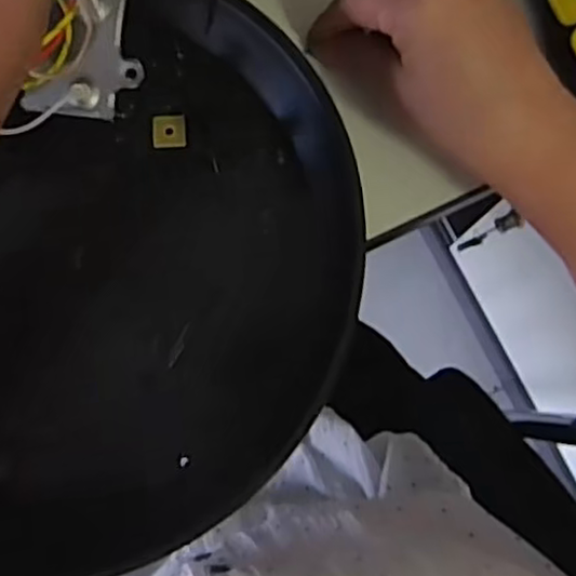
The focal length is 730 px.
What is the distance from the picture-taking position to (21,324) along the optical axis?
0.313m

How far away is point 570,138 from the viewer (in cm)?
27.4

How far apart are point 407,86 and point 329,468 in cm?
29.0

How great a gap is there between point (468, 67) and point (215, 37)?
118 millimetres

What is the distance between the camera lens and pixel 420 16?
27.0 centimetres

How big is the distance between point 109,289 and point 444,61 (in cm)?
16.9

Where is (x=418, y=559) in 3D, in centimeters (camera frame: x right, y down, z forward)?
(5.0, 10.2, 29.0)

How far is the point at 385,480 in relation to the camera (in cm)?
47.0

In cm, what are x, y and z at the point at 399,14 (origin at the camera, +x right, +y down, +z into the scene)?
(4.3, -10.6, 27.3)

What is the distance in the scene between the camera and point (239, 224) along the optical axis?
1.043 ft

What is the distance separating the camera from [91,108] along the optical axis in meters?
0.322

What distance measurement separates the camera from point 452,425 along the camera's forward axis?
57.3 cm

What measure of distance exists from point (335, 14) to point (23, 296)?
183 millimetres

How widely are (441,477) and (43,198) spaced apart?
1.028 ft

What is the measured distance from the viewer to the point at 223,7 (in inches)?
12.25

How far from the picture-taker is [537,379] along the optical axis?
3.147 ft

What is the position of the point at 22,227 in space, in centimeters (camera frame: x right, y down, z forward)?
(-11.7, -2.7, 31.8)

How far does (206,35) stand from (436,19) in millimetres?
109
